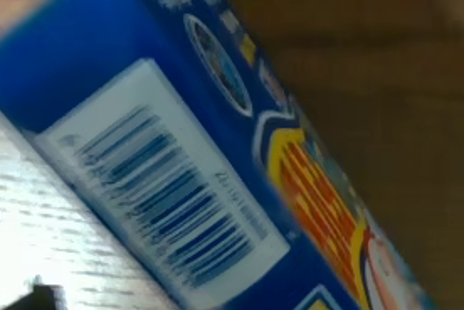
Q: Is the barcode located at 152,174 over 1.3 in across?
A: no
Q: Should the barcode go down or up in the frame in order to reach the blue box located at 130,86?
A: up
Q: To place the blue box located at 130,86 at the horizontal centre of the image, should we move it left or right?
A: right
